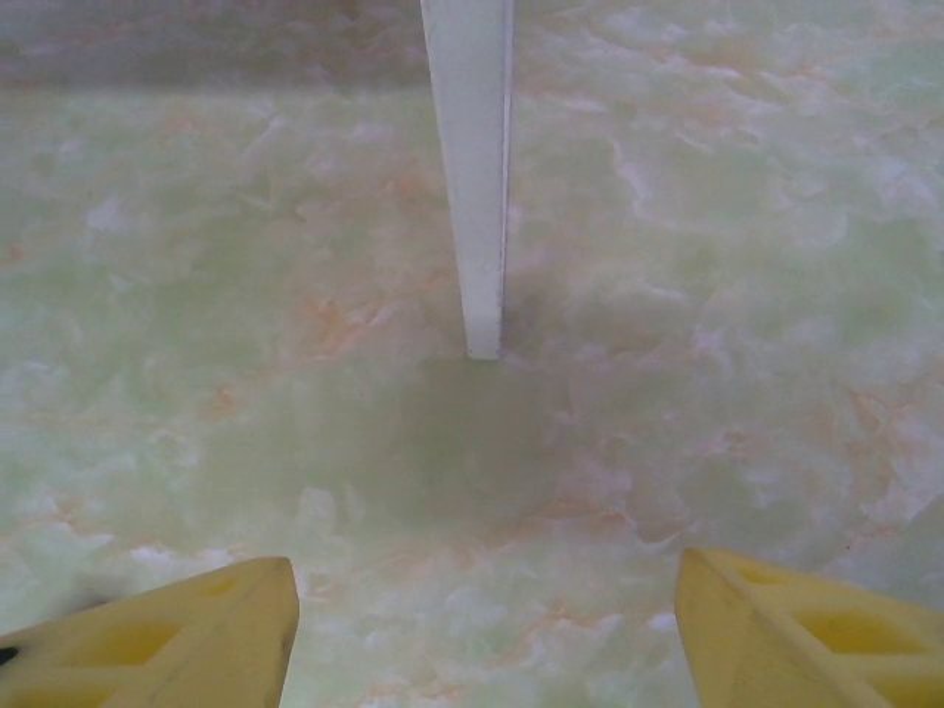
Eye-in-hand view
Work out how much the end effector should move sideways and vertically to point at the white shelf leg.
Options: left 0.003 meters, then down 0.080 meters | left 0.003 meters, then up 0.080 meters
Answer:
left 0.003 meters, then up 0.080 meters
